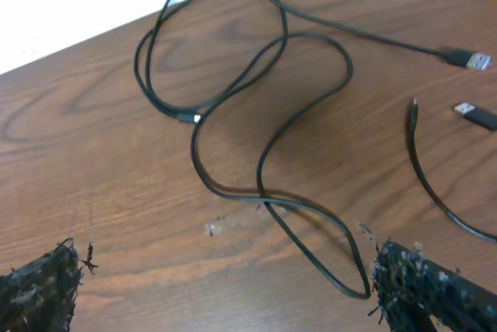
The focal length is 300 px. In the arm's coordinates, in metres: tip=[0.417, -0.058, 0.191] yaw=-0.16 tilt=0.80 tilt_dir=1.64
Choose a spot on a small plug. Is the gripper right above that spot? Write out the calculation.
Small plug: pixel (481, 117)
Where the gripper would land: (269, 274)
Gap right in the picture ≈ 0.197 m
Gap up in the picture ≈ 0.131 m
Picture right, in the arm's axes = (cos(yaw), sin(yaw)) = (cos(-0.16), sin(-0.16)) = (0.987, -0.159)
Picture up, in the arm's axes = (-sin(yaw), cos(yaw)) = (0.159, 0.987)
Move = gap right × picture right + gap up × picture up = 0.197 × (0.987, -0.159) + 0.131 × (0.159, 0.987) = (0.215, 0.098) m
Goal = tip + move = (0.417, -0.058) + (0.215, 0.098) = (0.632, 0.040) m
Distance to move = √(0.215² + 0.098²) = 0.236 m
Lined up (within 0.02 m)? 0.236 ≥ 0.02, so no
